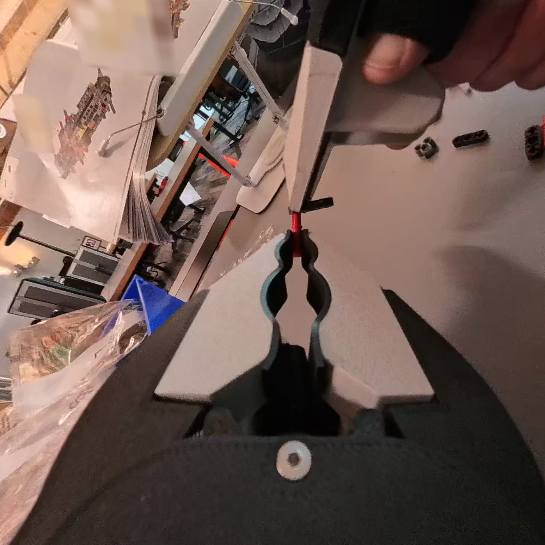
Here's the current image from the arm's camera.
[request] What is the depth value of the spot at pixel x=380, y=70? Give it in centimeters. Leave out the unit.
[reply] 9.9
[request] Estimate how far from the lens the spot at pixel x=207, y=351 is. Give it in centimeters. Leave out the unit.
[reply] 7.6
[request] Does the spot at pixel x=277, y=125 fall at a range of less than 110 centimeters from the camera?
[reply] Yep.
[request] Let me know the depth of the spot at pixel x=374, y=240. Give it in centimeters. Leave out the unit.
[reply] 22.9
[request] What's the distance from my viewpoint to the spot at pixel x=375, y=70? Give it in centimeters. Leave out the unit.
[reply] 10.0
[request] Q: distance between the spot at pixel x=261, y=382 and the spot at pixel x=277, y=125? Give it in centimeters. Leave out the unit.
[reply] 59.8
